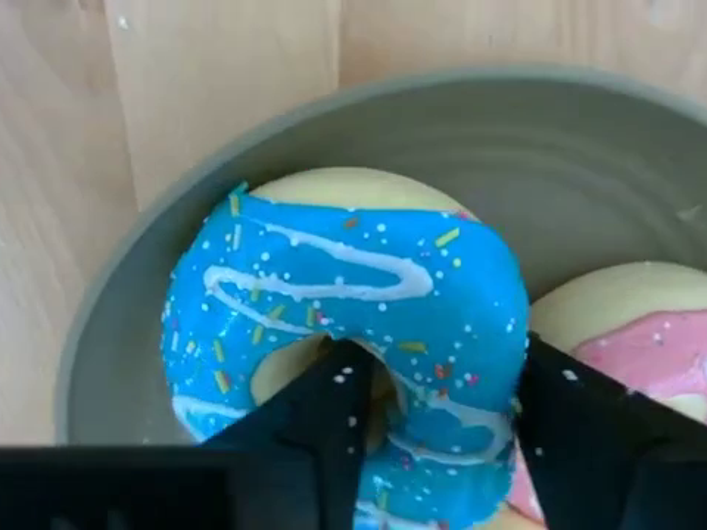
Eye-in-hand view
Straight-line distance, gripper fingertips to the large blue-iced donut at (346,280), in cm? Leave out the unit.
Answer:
3.4
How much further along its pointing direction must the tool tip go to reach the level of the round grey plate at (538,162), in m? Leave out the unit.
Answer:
0.023
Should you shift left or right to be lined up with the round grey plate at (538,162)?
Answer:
right
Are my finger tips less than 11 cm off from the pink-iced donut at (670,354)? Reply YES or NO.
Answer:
YES
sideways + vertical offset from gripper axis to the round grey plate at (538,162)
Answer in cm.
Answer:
2.5 to the right, then 3.8 up
